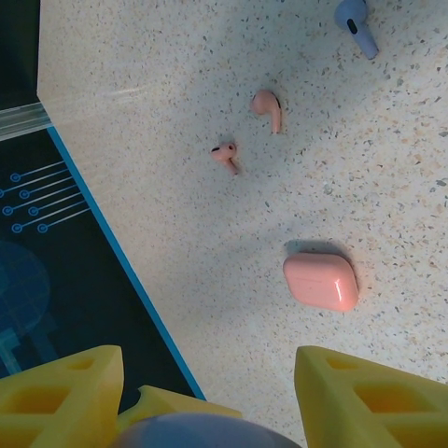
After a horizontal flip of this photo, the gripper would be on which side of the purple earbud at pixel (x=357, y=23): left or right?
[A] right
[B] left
A
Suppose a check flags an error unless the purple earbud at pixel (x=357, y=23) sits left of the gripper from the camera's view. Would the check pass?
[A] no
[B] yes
A
